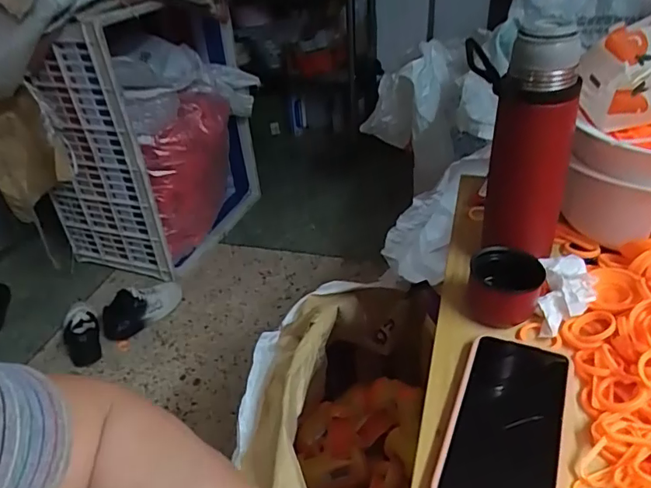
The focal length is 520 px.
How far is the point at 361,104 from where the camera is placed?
2393mm

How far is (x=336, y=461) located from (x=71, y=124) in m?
1.35

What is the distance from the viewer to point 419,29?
2519mm

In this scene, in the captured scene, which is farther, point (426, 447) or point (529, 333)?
point (529, 333)

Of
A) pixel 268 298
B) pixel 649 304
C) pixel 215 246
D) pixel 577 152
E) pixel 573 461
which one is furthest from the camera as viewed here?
pixel 215 246

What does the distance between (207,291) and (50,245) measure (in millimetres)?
635

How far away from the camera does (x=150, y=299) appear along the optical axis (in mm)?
1602

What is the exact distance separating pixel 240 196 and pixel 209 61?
1.736 feet

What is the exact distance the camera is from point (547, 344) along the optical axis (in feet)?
1.49

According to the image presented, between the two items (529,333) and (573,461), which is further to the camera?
(529,333)

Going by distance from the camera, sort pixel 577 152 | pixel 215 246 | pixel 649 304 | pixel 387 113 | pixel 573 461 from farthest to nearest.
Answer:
pixel 215 246 → pixel 387 113 → pixel 577 152 → pixel 649 304 → pixel 573 461

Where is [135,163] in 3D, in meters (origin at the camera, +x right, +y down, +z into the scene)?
(-0.572, -0.242, 1.574)

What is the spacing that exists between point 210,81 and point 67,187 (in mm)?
633

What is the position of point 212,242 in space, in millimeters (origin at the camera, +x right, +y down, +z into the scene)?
(-413, -4, 1907)

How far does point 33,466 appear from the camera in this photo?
9.24 inches

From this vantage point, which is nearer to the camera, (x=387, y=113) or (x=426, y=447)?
(x=426, y=447)

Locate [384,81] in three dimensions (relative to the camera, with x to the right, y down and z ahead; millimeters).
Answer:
(165, -451, 1453)

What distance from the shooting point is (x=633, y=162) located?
0.52 metres

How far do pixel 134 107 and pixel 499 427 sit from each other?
1402 millimetres

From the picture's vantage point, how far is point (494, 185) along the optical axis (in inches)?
19.93

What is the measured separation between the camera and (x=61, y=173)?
1.68 metres

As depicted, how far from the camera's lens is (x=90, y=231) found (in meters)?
1.80

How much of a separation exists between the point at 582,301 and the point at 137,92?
1.51 m
